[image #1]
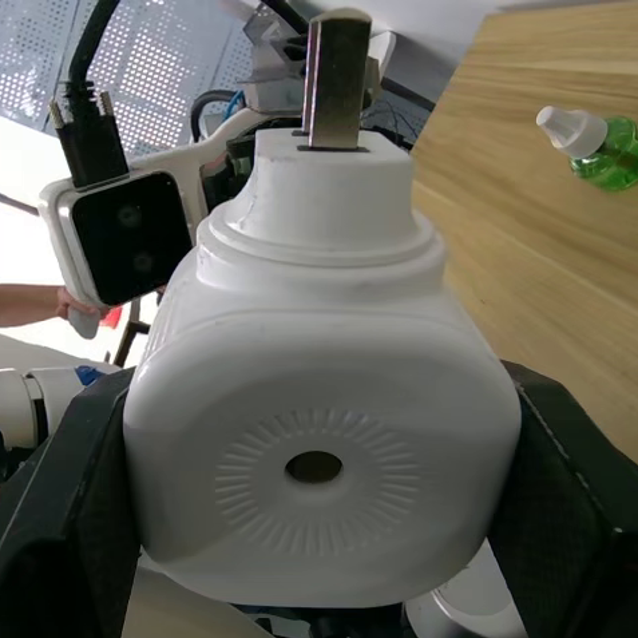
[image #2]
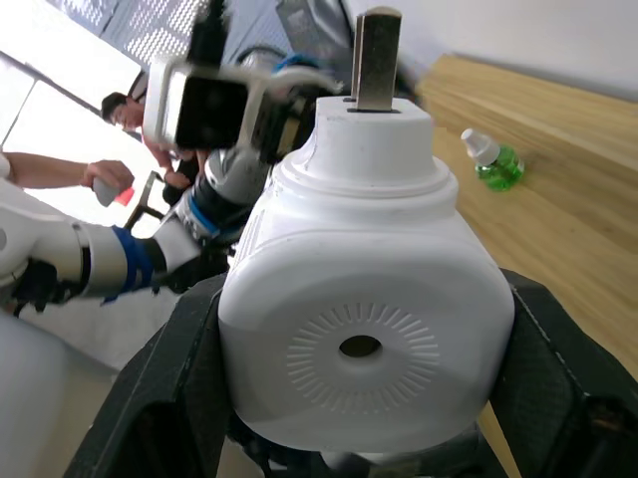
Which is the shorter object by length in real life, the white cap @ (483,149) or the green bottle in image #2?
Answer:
the white cap
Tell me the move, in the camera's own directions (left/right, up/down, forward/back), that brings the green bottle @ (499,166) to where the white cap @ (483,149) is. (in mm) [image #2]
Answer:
left by 20 millimeters, up by 16 millimeters and back by 8 millimeters
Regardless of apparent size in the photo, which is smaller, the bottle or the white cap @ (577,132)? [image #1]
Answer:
the white cap
